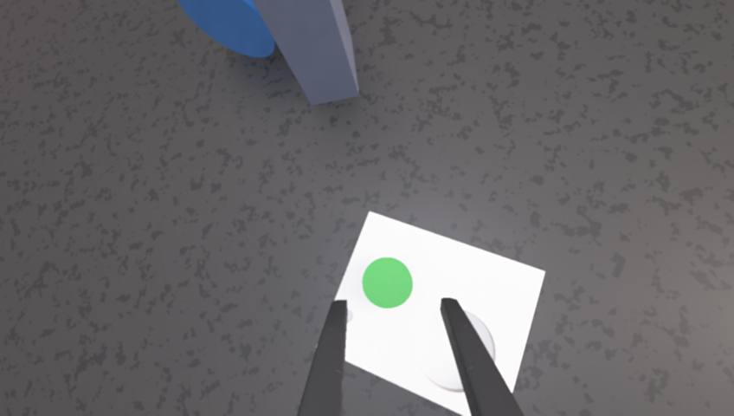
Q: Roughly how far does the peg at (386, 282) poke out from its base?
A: 1.4 centimetres
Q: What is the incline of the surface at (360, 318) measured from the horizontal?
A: 0°
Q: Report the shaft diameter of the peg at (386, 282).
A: 2.1 centimetres
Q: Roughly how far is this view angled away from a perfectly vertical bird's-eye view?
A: 18°
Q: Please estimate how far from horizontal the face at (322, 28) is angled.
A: 90°
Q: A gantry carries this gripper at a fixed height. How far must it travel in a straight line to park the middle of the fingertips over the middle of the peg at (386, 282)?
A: 1.0 centimetres
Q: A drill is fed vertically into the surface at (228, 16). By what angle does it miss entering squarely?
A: 90°
